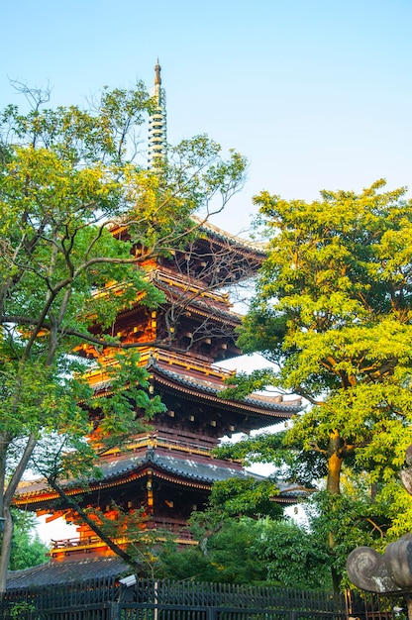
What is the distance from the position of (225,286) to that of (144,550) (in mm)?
7412

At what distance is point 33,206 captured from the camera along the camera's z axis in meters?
13.5

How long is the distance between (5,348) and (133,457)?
7675 mm

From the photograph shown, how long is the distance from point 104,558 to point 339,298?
11709mm

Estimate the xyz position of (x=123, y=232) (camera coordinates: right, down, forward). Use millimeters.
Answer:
(-2996, -2816, 26719)

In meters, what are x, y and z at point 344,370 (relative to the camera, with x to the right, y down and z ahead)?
(3.19, 1.41, 17.02)

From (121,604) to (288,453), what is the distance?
23.0ft

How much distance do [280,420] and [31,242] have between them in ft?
51.2

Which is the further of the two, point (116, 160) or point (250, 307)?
point (250, 307)

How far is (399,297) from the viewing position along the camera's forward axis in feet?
59.0

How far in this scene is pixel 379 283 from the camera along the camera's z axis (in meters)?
17.9

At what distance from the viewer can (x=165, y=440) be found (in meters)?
23.9

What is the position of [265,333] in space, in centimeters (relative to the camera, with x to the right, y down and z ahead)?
(150, 58, 1850)

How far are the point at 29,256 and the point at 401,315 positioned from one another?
8.98 metres

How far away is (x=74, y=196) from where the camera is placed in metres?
13.3

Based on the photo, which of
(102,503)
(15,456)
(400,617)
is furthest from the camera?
(102,503)

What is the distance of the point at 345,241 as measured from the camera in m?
17.8

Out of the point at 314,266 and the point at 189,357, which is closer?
the point at 314,266

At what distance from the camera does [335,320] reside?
56.7 feet

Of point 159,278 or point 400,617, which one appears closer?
point 400,617

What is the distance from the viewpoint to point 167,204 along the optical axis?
1476 centimetres

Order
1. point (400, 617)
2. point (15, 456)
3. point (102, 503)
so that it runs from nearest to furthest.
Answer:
point (400, 617), point (15, 456), point (102, 503)

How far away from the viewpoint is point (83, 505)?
2461 cm
